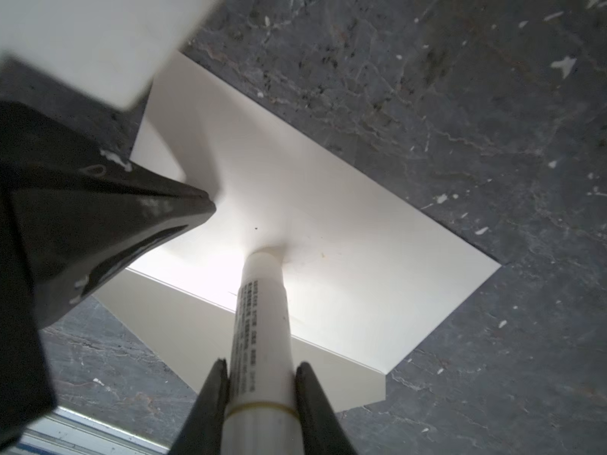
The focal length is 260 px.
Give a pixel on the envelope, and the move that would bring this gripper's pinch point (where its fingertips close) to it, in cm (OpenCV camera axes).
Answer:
(350, 276), offset (4.4, -2.2, 7.4)

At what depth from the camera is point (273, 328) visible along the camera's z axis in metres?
0.099

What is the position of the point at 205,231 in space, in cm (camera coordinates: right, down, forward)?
(-5.5, 0.2, 13.5)

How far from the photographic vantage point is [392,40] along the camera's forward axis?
0.118m

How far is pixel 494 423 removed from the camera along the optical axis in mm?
273

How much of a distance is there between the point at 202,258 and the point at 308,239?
2.47 inches

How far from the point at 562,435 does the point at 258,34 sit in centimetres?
43.4

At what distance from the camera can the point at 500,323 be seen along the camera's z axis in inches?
8.35

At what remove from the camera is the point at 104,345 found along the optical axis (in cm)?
15.4

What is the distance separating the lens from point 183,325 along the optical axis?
160 mm

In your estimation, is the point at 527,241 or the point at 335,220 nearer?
the point at 335,220

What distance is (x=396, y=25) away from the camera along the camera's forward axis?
0.117 m

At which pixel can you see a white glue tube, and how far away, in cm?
[263, 307], 10.6 cm

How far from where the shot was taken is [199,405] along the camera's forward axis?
6.7cm

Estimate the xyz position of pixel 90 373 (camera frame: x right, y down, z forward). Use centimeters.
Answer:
(-15.3, 9.9, 16.2)

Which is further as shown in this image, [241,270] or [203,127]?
[241,270]

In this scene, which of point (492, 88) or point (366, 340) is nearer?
point (492, 88)

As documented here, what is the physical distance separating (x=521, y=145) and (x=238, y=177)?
14.9 centimetres

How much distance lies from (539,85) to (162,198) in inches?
7.06
